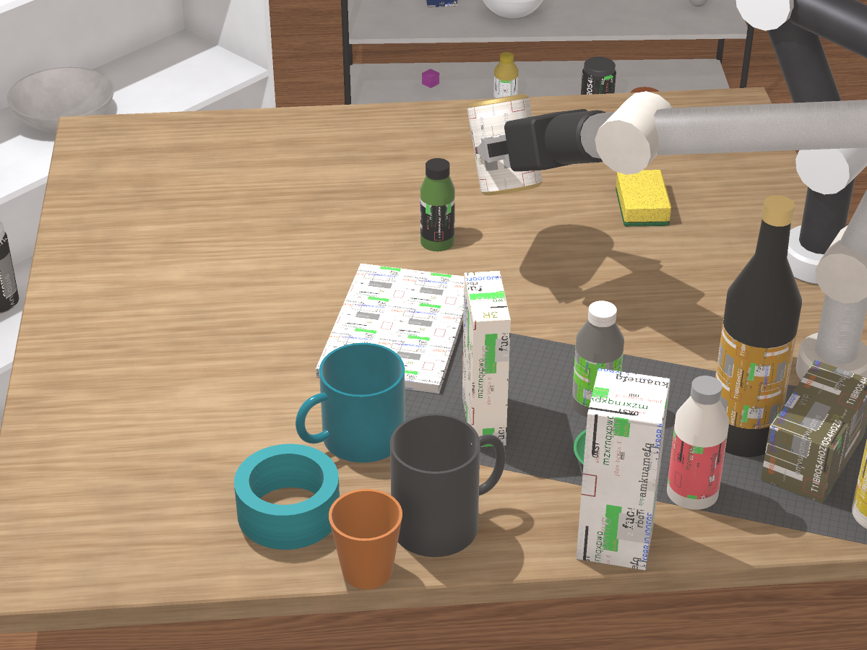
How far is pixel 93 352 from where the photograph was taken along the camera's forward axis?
1893 millimetres

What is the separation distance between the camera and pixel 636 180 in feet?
7.00

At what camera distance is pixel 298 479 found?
1.71 metres

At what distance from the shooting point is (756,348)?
1661 mm

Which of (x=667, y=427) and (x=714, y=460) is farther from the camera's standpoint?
(x=667, y=427)

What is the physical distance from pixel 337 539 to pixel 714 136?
0.55 m

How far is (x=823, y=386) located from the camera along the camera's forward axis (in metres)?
1.73

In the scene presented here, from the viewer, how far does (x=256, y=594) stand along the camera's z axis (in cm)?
159.3

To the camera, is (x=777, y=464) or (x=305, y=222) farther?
(x=305, y=222)

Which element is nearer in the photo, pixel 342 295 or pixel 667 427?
pixel 667 427

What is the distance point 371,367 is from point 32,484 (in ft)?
1.24

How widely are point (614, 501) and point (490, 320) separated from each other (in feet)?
0.74

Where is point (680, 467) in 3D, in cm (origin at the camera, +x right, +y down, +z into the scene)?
(25.3, 14.6, 166.1)

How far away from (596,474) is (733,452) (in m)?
0.26

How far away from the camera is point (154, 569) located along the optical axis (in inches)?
63.76

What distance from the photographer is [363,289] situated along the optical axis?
1969 mm

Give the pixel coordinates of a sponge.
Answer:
(643,198)

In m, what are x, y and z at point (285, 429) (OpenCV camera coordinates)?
(-0.163, 0.115, 1.786)
